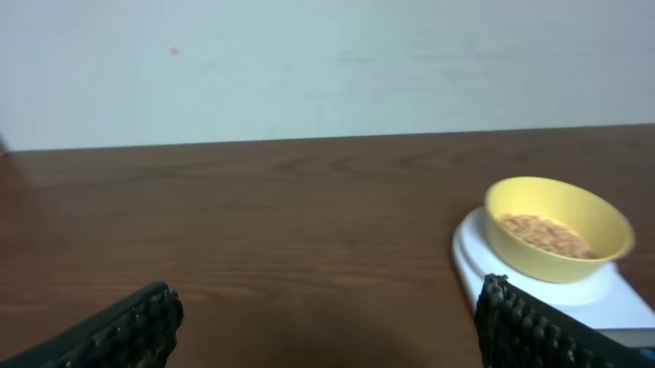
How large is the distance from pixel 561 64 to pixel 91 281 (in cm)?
77.5

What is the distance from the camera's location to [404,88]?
0.589m

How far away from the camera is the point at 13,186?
0.506m

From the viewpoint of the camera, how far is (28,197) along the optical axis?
18.91 inches

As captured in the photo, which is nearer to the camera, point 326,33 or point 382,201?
point 382,201

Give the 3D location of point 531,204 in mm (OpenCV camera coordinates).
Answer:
(222, 23, 363)

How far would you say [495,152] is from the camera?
57.2 cm

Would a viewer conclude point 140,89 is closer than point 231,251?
No

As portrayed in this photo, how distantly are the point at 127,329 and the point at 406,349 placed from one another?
26.9cm

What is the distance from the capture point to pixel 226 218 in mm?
438

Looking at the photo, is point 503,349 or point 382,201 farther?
point 382,201

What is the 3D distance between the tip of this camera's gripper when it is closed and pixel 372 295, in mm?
257

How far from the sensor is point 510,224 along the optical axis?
0.344m

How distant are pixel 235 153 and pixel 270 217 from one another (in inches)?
7.48

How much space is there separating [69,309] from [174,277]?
99 mm

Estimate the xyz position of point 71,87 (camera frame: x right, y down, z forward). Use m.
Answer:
(-0.438, -0.164, 0.556)

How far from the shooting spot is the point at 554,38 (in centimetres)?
55.9

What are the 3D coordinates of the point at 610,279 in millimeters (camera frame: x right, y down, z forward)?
(268, 91, 314)

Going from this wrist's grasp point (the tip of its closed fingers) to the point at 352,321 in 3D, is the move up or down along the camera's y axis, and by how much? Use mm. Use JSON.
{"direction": "down", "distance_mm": 96}

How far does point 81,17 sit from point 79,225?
0.321 meters

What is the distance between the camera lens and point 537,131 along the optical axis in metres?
0.641

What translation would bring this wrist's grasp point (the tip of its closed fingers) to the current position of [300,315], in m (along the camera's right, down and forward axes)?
(-0.028, 0.092, 0.223)

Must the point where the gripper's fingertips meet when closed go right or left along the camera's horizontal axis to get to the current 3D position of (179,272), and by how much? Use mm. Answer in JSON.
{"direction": "left", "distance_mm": 164}

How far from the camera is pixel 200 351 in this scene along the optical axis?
0.290 metres

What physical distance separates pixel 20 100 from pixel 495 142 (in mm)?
835

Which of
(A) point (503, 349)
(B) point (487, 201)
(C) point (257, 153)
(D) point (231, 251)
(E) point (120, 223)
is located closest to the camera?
(A) point (503, 349)

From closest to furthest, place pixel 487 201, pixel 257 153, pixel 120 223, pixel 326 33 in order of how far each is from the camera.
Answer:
1. pixel 487 201
2. pixel 120 223
3. pixel 326 33
4. pixel 257 153
